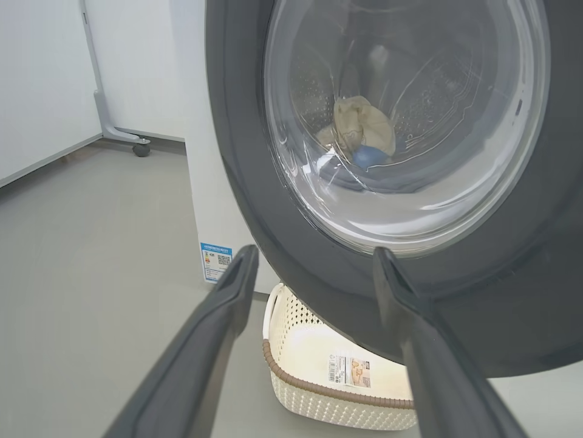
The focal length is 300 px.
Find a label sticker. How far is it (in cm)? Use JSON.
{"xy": [348, 368], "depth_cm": 53.7}
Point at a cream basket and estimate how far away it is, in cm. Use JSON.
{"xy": [302, 342], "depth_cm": 57.4}
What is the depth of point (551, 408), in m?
0.515
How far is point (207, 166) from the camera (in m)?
0.484
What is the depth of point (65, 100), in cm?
95.2
